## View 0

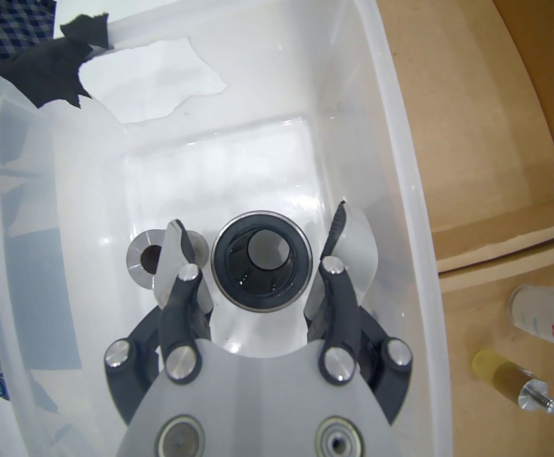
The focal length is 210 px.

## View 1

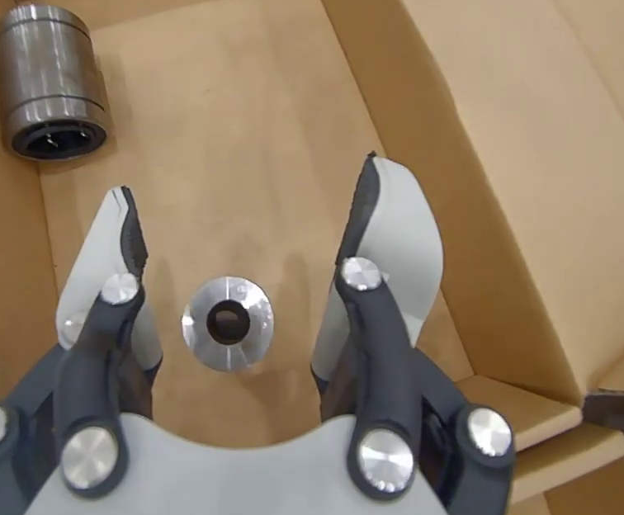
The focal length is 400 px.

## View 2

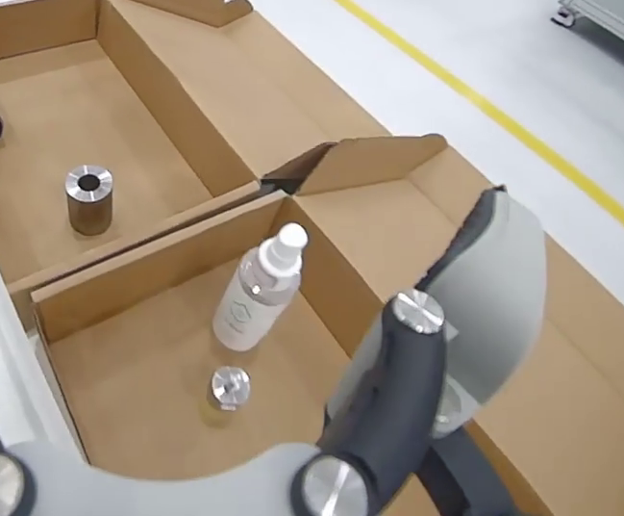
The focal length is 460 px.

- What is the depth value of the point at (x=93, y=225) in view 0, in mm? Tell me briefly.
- It's roughly 177 mm from the lens.
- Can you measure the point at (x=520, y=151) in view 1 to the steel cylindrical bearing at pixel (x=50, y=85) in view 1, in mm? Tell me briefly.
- ~222 mm
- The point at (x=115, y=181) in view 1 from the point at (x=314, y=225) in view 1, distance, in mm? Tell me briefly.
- The distance is about 118 mm.
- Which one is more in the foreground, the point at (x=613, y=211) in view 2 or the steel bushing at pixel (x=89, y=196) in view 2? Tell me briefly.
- The steel bushing at pixel (x=89, y=196) in view 2 sits closer.
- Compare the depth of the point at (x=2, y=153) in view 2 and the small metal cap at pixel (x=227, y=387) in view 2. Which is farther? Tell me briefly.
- The point at (x=2, y=153) in view 2 is further.
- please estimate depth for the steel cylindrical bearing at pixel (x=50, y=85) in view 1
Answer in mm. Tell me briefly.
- It's roughly 164 mm from the lens.
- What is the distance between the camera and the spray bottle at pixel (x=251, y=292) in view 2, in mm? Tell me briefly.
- About 299 mm.
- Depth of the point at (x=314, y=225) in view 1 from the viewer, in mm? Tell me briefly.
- Maybe 228 mm.
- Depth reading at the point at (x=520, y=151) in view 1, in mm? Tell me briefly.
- Somewhere near 180 mm.
